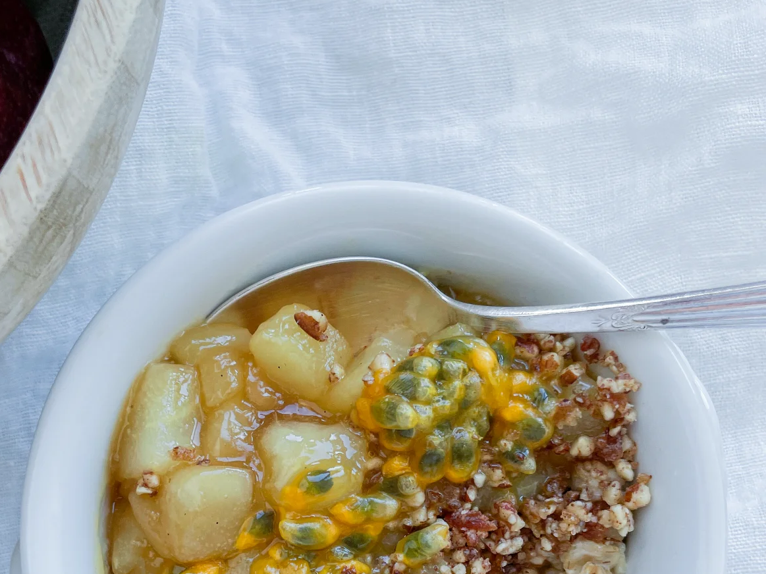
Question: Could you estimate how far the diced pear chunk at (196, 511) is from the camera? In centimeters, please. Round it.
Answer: 34 centimeters

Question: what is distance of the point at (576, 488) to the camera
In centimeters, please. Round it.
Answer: 35 centimeters

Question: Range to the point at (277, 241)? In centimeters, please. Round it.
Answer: 34 centimeters

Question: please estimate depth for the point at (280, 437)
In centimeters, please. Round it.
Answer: 34 centimeters

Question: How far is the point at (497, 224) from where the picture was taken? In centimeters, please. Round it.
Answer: 34 centimeters

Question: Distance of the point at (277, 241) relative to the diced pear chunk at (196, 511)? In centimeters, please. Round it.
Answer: 5 centimeters

